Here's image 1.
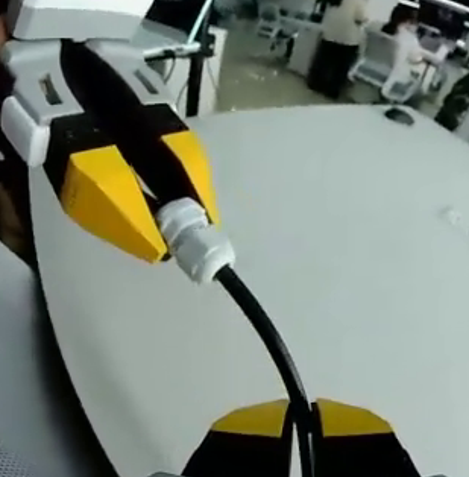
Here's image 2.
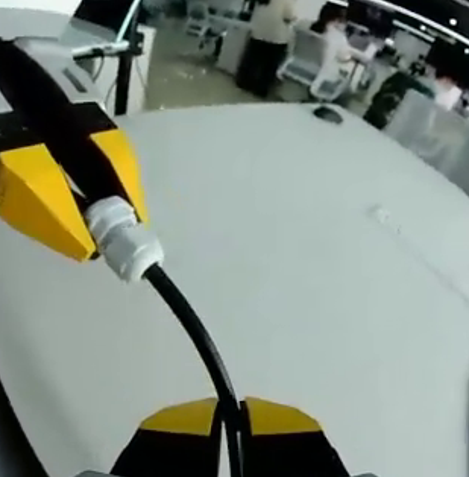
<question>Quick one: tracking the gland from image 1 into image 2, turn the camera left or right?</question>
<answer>left</answer>
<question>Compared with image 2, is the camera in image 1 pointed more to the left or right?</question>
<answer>left</answer>
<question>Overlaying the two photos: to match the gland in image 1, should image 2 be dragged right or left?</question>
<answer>right</answer>
